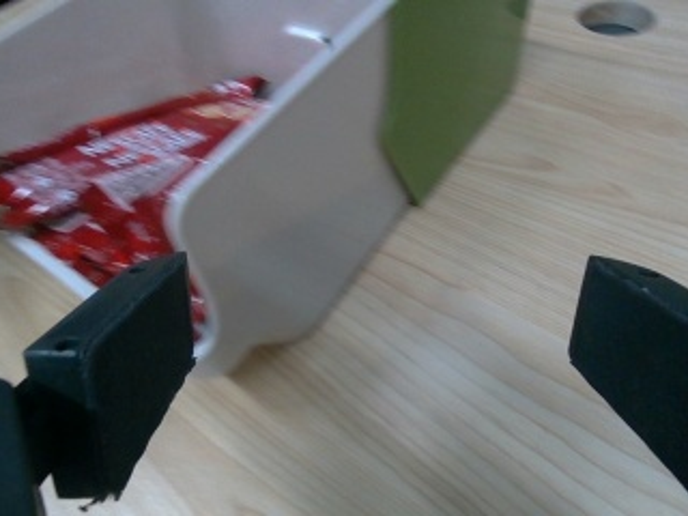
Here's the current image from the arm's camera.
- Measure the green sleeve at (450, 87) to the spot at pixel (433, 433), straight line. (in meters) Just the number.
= 0.149
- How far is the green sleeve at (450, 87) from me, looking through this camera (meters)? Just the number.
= 0.212
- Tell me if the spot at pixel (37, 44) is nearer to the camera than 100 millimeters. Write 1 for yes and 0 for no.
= 0
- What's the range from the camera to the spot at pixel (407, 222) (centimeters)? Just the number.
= 24.5
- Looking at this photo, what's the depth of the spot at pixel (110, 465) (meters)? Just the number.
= 0.065
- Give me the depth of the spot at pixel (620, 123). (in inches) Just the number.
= 10.7
